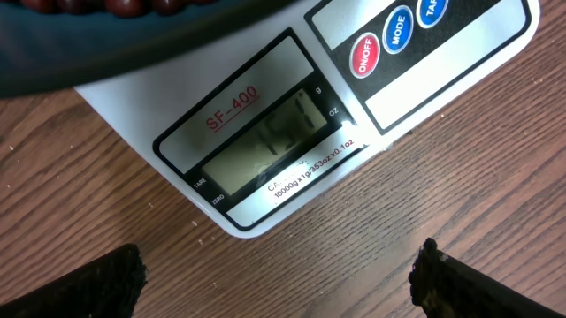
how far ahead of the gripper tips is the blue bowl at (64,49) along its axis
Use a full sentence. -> The gripper's remaining advance to be level with the blue bowl at (64,49) is 3.4cm.
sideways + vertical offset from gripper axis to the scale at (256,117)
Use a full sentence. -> To center the scale at (256,117) on the tool axis, the gripper moves 1.0cm left and 3.8cm up.
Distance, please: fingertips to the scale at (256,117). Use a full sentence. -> Measured at the fingertips, my distance to the scale at (256,117) is 5.3cm.
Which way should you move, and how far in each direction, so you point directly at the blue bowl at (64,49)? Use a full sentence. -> To aim the arm at the blue bowl at (64,49), jog it 7.5cm left and 6.3cm up.
